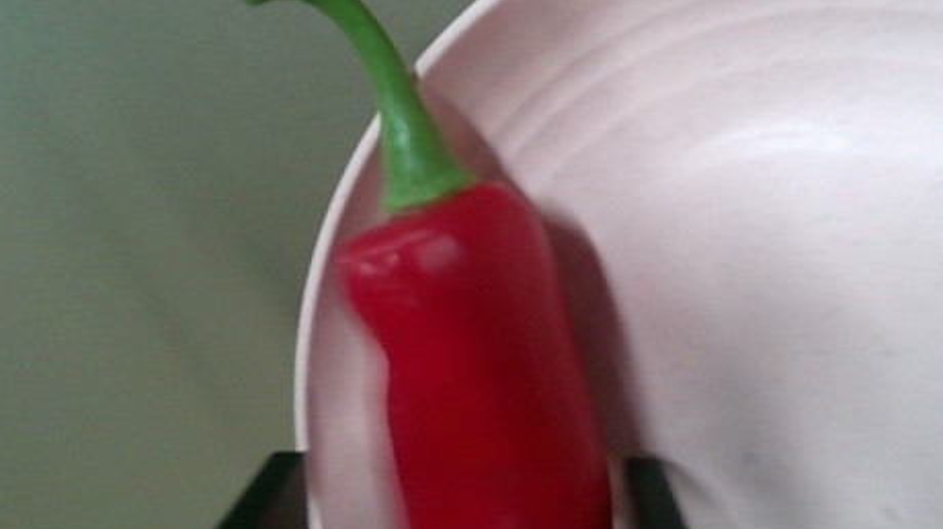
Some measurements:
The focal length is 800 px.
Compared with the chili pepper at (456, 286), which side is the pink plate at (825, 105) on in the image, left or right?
Right

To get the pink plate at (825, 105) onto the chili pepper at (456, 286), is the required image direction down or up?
Down

